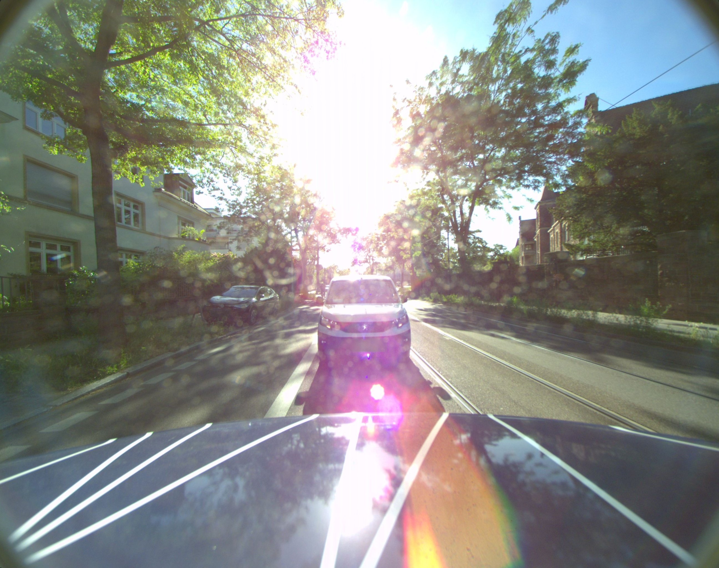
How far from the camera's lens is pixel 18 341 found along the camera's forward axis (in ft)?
20.6

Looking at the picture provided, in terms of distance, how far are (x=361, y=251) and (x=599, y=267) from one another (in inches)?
2716

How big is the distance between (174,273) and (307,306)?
8.73 metres

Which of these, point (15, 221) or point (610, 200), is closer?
point (15, 221)

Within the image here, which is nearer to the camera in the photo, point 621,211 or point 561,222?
point 621,211

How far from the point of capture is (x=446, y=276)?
88.2 feet

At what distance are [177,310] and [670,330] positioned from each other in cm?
1828

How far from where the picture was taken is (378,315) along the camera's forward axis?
15.5 ft

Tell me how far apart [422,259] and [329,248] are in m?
15.4

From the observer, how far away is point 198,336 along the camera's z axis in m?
7.63

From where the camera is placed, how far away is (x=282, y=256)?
30.5 m

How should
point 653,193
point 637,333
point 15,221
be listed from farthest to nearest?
point 653,193, point 15,221, point 637,333

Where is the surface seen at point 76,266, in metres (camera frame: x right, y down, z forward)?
(-13.93, -1.00, 12.37)

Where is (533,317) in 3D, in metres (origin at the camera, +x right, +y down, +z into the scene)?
(6.49, 1.15, 9.47)

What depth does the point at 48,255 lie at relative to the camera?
11345 millimetres

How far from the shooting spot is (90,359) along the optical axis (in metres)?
5.31

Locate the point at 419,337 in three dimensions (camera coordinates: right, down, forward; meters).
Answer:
(1.80, 1.55, 7.76)

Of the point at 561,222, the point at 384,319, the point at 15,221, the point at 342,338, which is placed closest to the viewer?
the point at 342,338

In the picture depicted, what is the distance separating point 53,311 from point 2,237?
6.38 meters

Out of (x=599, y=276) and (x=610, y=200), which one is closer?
(x=599, y=276)

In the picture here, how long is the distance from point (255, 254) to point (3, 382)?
82.1 feet

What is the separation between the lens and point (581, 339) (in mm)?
7273

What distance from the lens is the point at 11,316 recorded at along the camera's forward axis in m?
6.58
